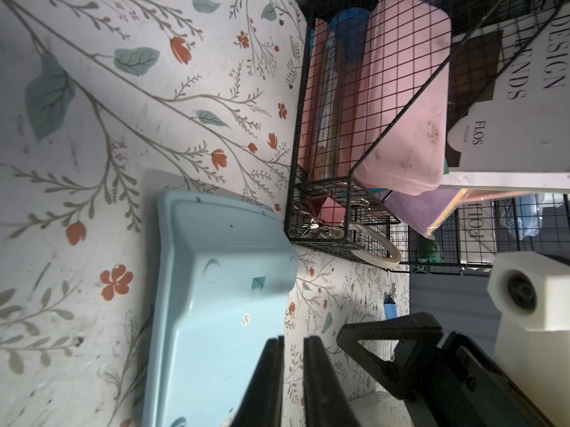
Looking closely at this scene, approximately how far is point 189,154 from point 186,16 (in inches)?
3.77

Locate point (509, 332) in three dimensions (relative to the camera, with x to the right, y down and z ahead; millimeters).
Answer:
(137, 68, 143)

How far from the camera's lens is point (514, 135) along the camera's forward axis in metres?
0.227

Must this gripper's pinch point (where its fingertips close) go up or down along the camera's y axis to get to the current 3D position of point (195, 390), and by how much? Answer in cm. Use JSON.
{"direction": "down", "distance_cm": 4.3}

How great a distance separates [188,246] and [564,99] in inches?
13.14

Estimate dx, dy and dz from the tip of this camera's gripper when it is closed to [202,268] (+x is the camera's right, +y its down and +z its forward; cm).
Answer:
(-4.5, -2.3, 3.1)

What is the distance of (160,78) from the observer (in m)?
0.160

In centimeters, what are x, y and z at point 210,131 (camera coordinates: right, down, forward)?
(-5.8, -6.0, 18.8)

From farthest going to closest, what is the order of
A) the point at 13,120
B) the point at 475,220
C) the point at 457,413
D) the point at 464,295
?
the point at 464,295 → the point at 475,220 → the point at 457,413 → the point at 13,120

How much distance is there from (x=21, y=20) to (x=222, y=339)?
17.8cm

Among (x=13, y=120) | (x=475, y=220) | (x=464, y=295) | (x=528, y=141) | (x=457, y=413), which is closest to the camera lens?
(x=13, y=120)

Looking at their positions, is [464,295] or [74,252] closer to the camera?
[74,252]

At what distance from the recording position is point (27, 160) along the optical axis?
11.0 centimetres

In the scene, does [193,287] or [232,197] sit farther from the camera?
[232,197]

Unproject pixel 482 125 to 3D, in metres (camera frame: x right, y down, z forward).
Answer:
(0.207, -0.086, 0.246)

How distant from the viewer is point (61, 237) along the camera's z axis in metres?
0.118

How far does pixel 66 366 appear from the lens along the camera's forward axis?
4.59 inches

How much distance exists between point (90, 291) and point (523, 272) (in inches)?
8.79

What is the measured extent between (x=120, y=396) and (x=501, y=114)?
1.239 feet

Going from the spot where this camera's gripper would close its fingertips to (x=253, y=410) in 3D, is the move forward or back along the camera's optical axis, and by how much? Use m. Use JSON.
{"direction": "back", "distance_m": 0.035}

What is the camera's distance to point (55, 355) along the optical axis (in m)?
0.114

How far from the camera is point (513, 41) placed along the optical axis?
24.9cm

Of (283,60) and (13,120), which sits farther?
(283,60)

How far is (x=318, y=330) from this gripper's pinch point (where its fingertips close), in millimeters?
230

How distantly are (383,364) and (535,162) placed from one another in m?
0.216

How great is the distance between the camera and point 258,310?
0.172 metres

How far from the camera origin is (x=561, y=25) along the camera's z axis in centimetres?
22.7
